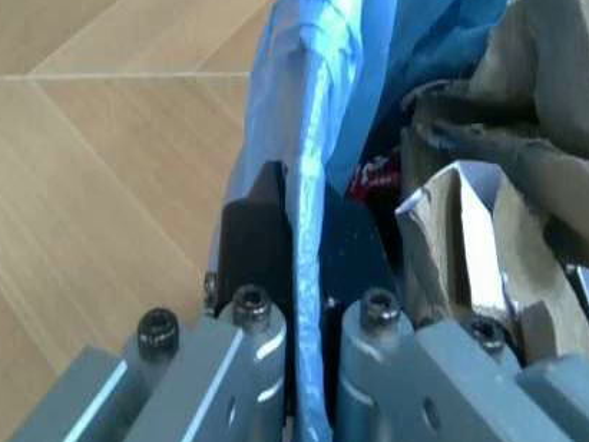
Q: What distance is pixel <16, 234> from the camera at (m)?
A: The estimated depth of pixel <16, 234> from the camera is 0.439 metres.
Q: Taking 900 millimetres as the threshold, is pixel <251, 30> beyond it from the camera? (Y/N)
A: N
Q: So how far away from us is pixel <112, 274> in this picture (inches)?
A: Pixel <112, 274> appears at a camera distance of 17.3 inches.
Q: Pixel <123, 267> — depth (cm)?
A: Pixel <123, 267> is at a depth of 44.4 centimetres.
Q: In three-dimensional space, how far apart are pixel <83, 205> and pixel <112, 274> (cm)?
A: Taking depth into account, pixel <83, 205> and pixel <112, 274> are 6.9 centimetres apart.
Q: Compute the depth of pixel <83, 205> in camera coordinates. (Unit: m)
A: The range from the camera to pixel <83, 205> is 0.463 metres.
